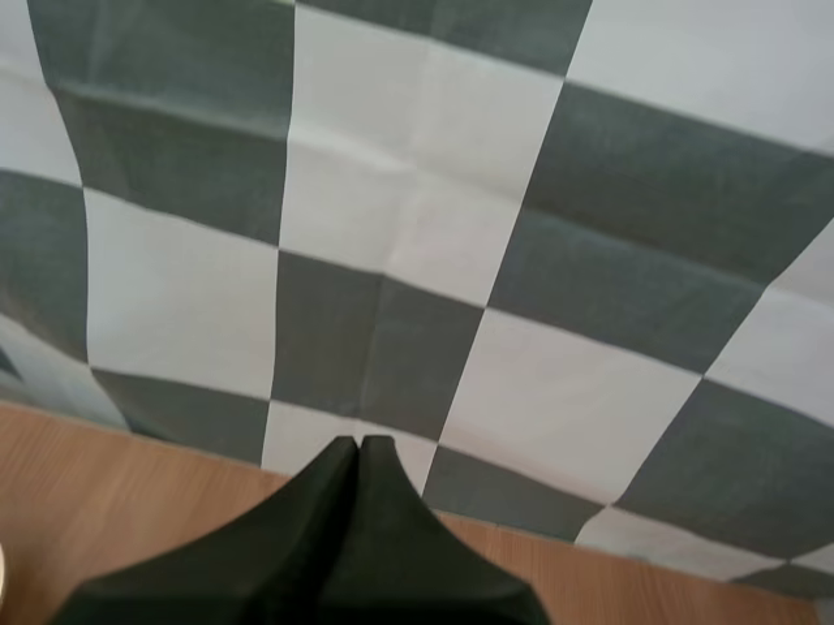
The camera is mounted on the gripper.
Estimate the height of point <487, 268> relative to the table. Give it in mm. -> It's 259 mm up.
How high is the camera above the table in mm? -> It's 458 mm up.
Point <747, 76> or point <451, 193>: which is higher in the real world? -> Point <747, 76> is higher.
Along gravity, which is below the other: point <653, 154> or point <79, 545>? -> Point <79, 545> is lower.
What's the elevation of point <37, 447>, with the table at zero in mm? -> Its height is 0 mm.
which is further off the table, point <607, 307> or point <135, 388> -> Point <607, 307> is higher.
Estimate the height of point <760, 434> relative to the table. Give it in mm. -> It's 205 mm up.
